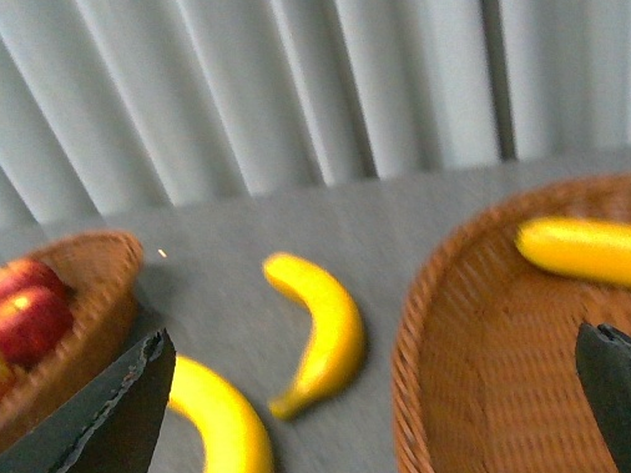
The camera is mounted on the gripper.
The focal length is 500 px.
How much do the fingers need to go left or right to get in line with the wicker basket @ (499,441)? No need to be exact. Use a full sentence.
The lateral move that lines the hand up with the wicker basket @ (499,441) is 4 inches to the right.
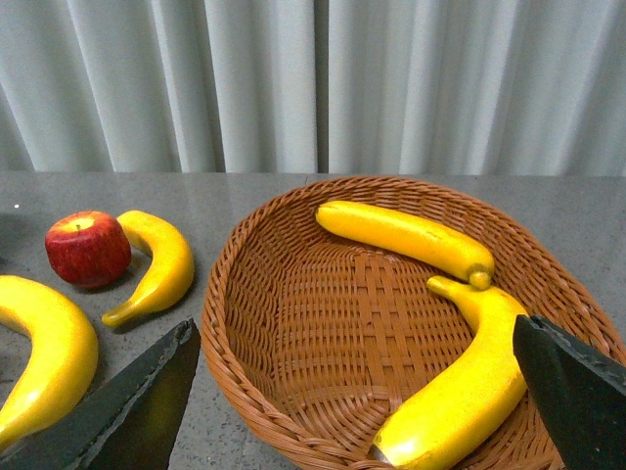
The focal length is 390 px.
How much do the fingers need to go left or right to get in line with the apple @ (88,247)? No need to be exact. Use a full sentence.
The lateral move that lines the hand up with the apple @ (88,247) is 8 inches to the left.
